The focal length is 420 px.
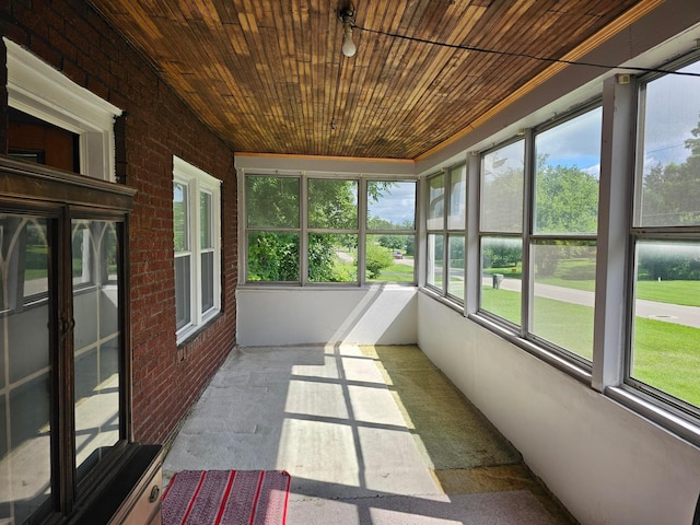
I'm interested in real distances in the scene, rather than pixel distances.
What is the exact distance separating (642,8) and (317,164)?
4.28 meters

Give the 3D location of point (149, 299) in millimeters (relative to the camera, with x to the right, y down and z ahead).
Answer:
(-1318, 241, 2789)

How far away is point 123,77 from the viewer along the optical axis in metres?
2.39

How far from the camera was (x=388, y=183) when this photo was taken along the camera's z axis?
604 centimetres

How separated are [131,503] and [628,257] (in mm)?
2332

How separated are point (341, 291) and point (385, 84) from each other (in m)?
3.40

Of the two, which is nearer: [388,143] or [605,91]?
[605,91]

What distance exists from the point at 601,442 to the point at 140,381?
2.63m

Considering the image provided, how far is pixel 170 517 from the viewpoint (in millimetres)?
2309

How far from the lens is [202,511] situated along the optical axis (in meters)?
2.39

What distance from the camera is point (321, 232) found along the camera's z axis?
5.95m

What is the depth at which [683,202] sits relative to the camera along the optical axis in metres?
1.81

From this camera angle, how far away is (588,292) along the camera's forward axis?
243cm

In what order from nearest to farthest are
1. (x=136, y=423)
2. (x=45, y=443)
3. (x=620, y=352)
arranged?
1. (x=45, y=443)
2. (x=620, y=352)
3. (x=136, y=423)

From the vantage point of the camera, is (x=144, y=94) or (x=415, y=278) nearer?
(x=144, y=94)

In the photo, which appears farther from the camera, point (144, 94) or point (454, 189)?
point (454, 189)

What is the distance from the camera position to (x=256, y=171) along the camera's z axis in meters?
5.77

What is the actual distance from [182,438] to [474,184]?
337 cm

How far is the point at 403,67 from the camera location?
8.74ft

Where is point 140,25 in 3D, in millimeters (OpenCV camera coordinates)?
(-1076, -1216, 2182)

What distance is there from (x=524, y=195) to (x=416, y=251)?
3028 mm

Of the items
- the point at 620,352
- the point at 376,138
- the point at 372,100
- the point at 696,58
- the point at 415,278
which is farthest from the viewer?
the point at 415,278

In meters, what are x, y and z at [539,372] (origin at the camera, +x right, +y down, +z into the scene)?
(1.23, 0.71, 2.75)
